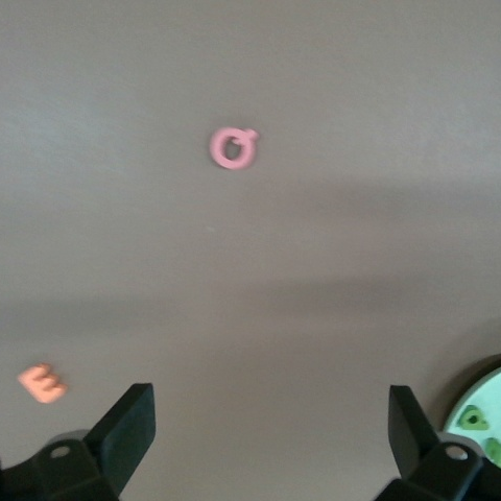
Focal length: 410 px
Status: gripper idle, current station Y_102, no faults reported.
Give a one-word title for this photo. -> Letters
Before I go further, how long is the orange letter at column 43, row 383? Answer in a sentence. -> The longest measurement of the orange letter at column 43, row 383 is around 3.7 cm.
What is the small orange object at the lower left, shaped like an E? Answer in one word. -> Letter
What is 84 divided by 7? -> 12
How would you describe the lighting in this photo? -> The lighting is soft and rather dim, with faint shadows across the grey surface.
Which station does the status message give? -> Y_102
